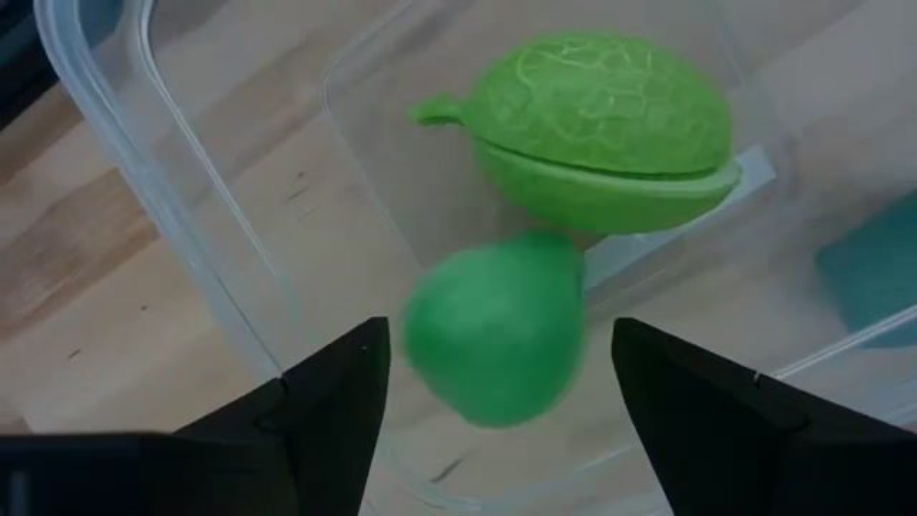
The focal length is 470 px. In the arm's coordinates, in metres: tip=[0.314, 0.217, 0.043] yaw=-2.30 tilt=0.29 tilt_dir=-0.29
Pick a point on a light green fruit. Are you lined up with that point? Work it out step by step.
Light green fruit: at (591, 109)
Spot straight below the gripper: (505, 337)
Gap right in the picture ≈ 0.019 m
Gap up in the picture ≈ 0.054 m
Picture right, in the arm's axes = (cos(yaw), sin(yaw)) = (cos(-2.30), sin(-2.30)) = (-0.666, -0.746)
Picture up, in the arm's axes = (-sin(yaw), cos(yaw)) = (0.746, -0.666)
Move = gap right × picture right + gap up × picture up = 0.019 × (-0.666, -0.746) + 0.054 × (0.746, -0.666) = (0.028, -0.050) m
Target = tip + move = (0.314, 0.217) + (0.028, -0.050) = (0.342, 0.167) m
Length of the move = √(0.028² + (-0.050)²) = 0.057 m
Lined up (within 0.02 m)? 0.057 ≥ 0.02, so no
